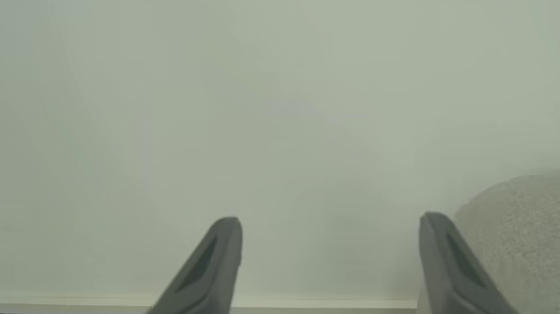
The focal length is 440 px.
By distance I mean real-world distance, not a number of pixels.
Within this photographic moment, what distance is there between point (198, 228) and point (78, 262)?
20.9cm

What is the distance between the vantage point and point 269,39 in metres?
0.412

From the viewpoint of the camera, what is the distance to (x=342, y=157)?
1.528 ft

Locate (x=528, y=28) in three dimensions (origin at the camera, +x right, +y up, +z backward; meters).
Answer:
(0.210, 0.109, -0.355)

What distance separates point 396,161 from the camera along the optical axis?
1.491 ft

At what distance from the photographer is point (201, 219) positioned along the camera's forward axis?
1.818 feet

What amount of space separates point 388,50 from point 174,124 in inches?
9.37

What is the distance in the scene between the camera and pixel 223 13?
40.8 centimetres

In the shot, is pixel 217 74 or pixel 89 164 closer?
pixel 217 74

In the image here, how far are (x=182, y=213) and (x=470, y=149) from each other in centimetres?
34.3

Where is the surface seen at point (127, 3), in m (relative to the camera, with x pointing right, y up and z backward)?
(-0.142, 0.143, -0.423)

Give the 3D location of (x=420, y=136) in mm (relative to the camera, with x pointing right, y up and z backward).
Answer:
(139, 20, -433)

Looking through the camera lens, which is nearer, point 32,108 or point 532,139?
point 532,139

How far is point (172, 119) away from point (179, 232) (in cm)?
16.5

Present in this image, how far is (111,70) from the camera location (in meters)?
0.466

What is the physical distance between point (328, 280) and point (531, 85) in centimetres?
34.0

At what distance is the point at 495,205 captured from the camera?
10.69 inches

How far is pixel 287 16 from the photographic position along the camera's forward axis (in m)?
0.397

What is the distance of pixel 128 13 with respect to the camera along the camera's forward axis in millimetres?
427

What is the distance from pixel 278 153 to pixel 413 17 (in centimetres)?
19.7

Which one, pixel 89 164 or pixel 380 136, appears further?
pixel 89 164
